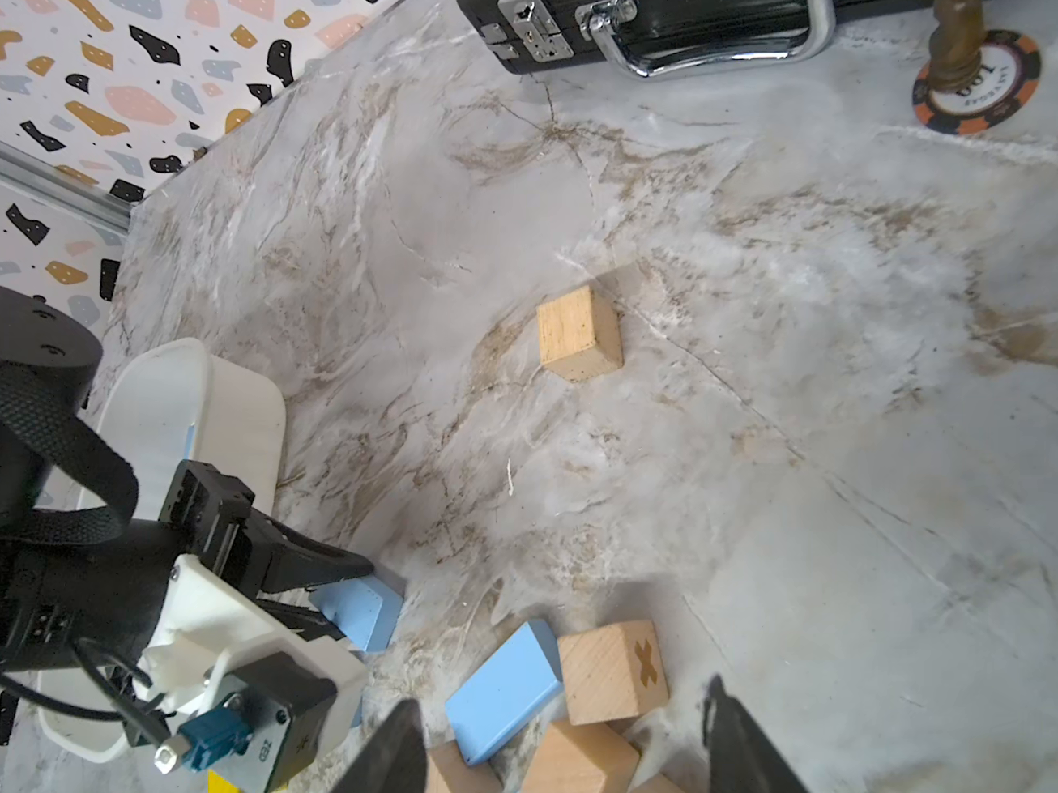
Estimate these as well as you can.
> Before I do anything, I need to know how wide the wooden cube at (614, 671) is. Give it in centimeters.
4.0 cm, roughly.
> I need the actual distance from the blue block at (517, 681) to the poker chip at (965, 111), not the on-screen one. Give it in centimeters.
Around 28.1 cm.
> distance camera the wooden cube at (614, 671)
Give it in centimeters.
Looks like 20.2 cm.
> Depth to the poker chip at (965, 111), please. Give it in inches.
8.2 in from the camera.
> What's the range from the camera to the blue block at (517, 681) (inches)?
9.4 in, roughly.
